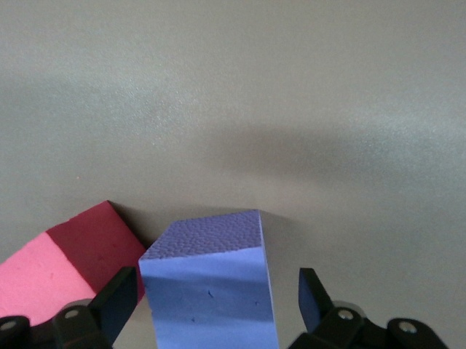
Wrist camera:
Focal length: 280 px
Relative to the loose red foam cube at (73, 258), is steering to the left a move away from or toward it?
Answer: Toward
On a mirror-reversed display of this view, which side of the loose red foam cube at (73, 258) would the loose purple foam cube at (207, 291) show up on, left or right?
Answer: Left
